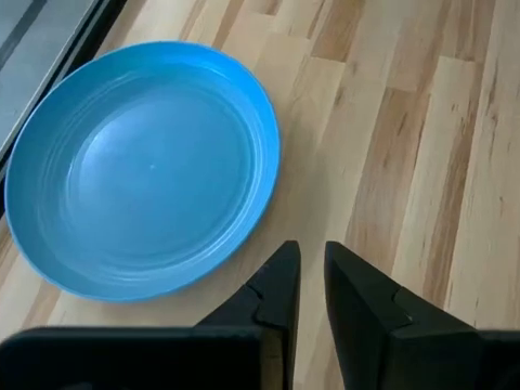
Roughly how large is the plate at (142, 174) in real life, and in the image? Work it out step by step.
Physical span ≈ 24.6 cm
Opposite edges: (40, 273), (245, 69)
Span in the image = sqrt((245 - 40)^2 + (273 - 69)^2) = 289 px
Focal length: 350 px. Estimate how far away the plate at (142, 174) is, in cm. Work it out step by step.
Distance from the camera = focal length * physical span / span in the image = 350 * 24.6 / 289 = 29.8 cm
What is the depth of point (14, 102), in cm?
152.2
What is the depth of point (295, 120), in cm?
33.9
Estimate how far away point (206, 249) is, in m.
0.296
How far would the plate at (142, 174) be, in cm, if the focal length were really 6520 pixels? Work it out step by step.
Distance from the camera = focal length * physical span / span in the image = 6520 * 24.6 / 289 = 555.0 cm
